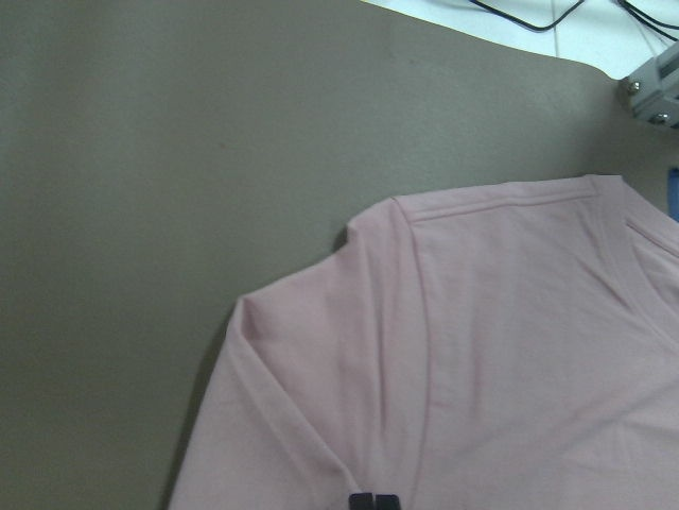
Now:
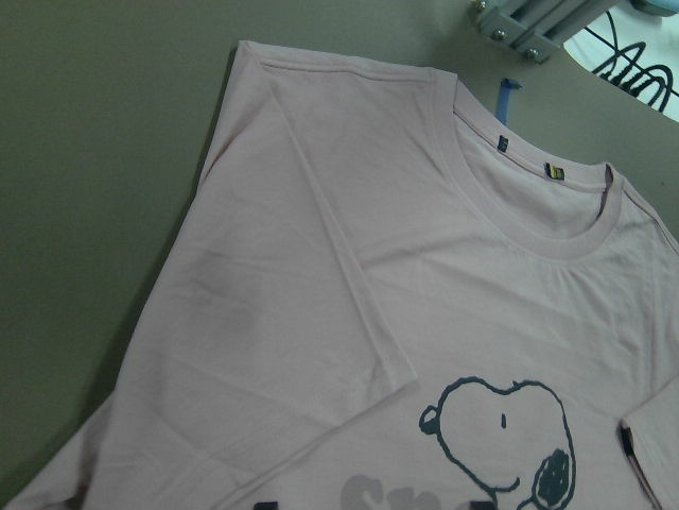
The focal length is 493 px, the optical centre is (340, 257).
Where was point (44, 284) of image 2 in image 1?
out of view
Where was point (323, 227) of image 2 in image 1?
[510, 410]
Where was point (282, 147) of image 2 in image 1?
[450, 316]
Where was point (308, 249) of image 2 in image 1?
[498, 442]
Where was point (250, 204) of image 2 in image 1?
[428, 399]
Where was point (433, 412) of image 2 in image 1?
out of view
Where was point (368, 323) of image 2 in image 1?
out of view
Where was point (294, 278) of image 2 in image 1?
[490, 485]
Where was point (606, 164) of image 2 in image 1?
out of view
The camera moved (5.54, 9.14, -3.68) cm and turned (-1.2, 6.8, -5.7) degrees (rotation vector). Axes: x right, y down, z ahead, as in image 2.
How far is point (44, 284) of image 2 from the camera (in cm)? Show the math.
Match in image 1: out of view, so can't triangulate
Depth by eye ≈ 21.9 cm
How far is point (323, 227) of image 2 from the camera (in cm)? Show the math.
Match in image 1: (510, 410)
Lens distortion: small
Corrected for the turn = (510, 410) rotated by (1.2, -6.8, 5.7) degrees = (431, 407)
Parallax in y = 407 - 227 = 180 px
Pixels from centre = 407 - 257 = 150 px
Depth = (focal length · move down - pixels from centre · move ahead) / parallax = (493 · 9.14 - 150 · (-3.68)) / 180 = (4506.02 - (-552)) / 180 = 5058.02 / 180 = 28.1 cm
